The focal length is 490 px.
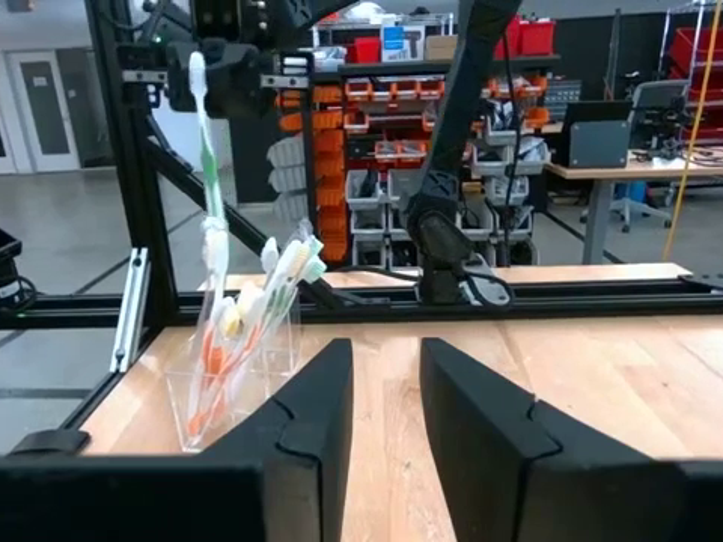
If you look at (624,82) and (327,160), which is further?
(624,82)

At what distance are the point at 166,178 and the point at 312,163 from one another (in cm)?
195.8

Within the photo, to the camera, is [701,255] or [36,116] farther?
[36,116]

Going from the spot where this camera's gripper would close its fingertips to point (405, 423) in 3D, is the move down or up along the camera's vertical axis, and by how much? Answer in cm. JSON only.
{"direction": "down", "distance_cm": 11.7}

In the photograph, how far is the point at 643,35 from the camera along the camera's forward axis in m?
4.422

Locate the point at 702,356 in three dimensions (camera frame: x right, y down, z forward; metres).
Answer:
(0.361, 0.090, 0.526)

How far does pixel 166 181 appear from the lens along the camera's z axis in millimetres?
581

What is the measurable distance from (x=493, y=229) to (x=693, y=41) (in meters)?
2.936

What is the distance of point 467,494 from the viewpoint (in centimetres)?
7.8

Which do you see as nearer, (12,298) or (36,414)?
(12,298)

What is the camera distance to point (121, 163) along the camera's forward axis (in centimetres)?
55.0

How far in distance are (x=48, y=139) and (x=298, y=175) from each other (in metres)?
3.706

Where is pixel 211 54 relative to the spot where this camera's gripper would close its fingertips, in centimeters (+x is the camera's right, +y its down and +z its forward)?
(-14.1, -21.4, 32.1)

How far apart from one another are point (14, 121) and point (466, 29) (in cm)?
571.5

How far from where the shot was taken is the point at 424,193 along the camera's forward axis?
569 mm

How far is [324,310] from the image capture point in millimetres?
623

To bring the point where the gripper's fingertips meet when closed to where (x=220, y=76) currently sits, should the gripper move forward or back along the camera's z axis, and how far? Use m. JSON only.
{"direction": "forward", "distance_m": 0.301}

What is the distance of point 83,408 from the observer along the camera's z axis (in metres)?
0.455

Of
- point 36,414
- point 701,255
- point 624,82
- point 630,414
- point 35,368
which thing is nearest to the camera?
point 630,414

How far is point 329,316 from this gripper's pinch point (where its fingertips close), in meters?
0.516

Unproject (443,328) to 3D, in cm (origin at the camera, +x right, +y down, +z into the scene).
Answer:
(10.0, 7.1, 60.3)

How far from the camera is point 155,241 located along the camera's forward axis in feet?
1.926

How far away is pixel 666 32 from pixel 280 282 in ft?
17.294

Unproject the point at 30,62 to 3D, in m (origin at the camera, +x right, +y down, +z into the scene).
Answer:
(-3.255, -2.054, 4.568)

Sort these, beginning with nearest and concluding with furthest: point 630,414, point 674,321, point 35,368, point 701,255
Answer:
point 630,414
point 674,321
point 35,368
point 701,255

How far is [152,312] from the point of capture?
609 millimetres

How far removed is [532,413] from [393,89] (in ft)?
7.378
